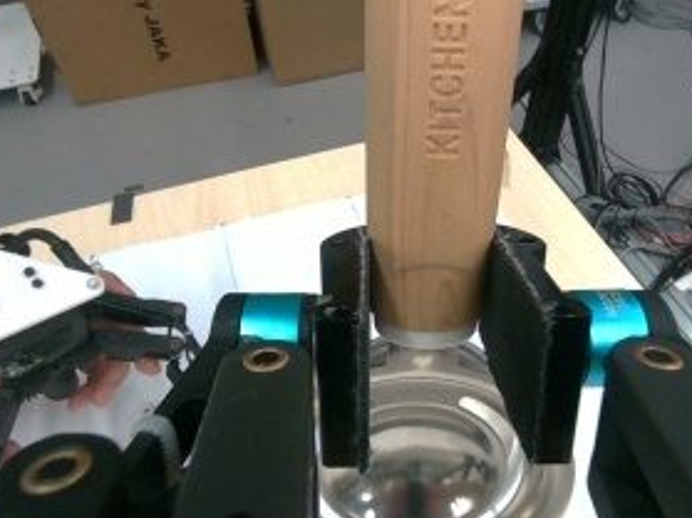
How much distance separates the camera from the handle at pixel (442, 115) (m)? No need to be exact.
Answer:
about 0.09 m
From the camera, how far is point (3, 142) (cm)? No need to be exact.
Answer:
about 175 cm
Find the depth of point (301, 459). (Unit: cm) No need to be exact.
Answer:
about 5 cm
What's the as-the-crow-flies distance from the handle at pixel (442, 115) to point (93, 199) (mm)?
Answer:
about 1637 mm
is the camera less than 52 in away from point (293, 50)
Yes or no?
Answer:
no
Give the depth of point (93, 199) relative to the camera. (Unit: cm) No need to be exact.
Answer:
about 155 cm
